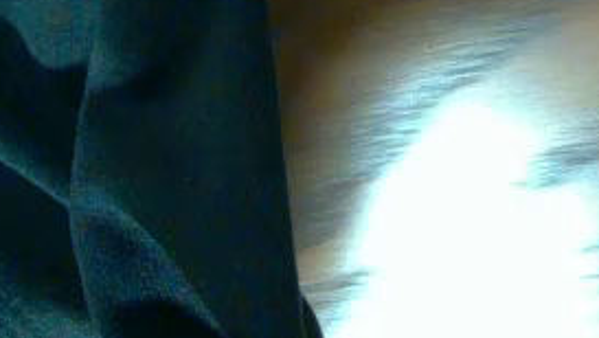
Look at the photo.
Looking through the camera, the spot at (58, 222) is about 15 centimetres away.
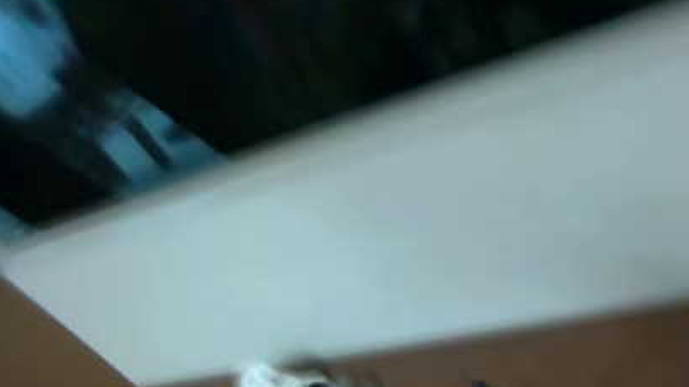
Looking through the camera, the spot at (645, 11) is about 56 centimetres away.
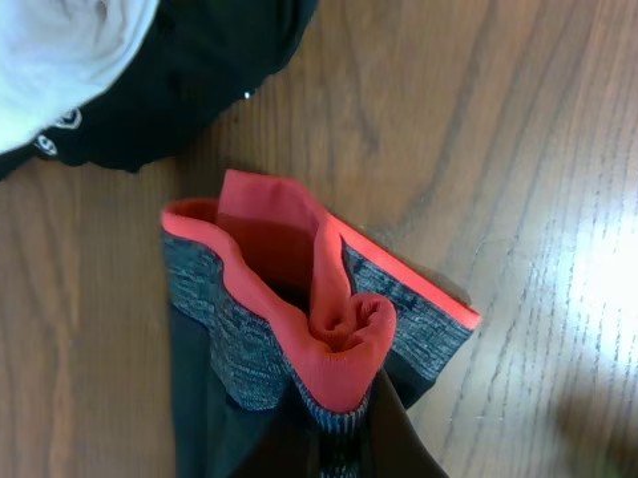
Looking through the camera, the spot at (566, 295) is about 24 centimetres away.
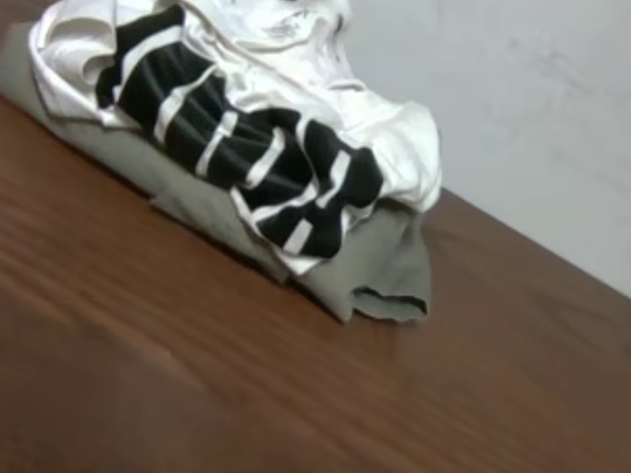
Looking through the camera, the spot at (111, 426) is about 28 centimetres away.
